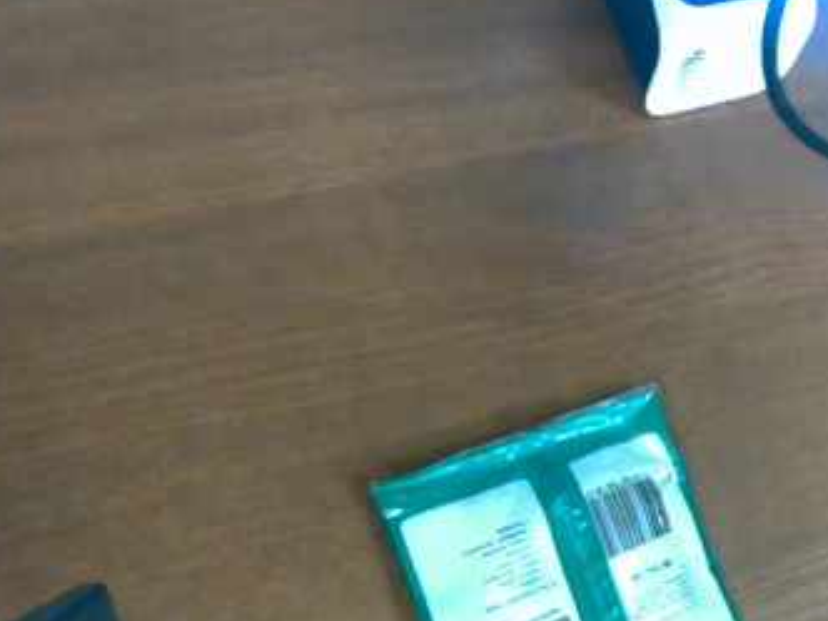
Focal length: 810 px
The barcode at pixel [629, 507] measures 3 centimetres across.
